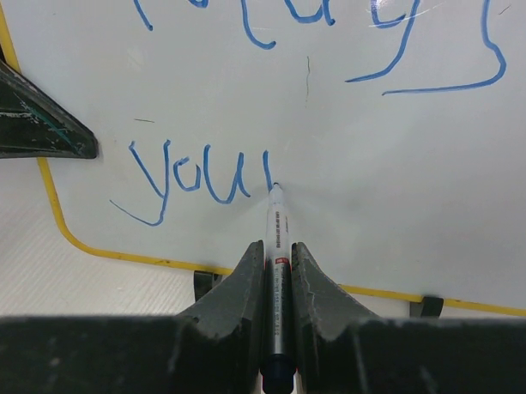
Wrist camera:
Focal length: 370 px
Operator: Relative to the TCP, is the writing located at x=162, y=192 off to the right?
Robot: No.
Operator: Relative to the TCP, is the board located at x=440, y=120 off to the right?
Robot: Yes.
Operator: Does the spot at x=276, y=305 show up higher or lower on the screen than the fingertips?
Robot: Lower.
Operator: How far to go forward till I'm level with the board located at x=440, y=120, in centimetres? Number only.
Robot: 6.7
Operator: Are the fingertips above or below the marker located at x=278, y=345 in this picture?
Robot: Above.
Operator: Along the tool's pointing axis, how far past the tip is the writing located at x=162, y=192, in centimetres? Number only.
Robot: 6.9
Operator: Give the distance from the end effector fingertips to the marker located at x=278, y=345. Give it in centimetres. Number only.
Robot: 5.8
